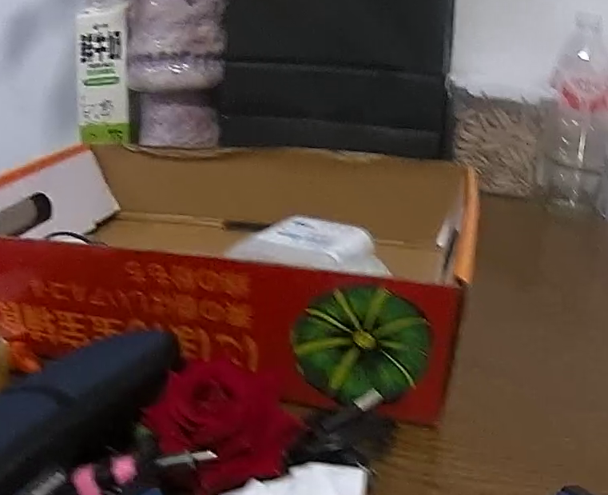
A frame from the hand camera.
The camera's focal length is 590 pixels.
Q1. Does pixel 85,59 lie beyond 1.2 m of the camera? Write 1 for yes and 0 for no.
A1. 0

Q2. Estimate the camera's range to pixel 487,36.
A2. Pixel 487,36 sits about 68.3 cm away.

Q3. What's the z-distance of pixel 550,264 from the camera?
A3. 44.9 cm or so.

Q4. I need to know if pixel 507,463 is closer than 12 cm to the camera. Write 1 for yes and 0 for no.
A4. 0

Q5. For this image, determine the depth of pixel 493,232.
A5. Its depth is about 51.7 cm.

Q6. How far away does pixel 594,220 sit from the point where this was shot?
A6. It's 57.3 cm away.

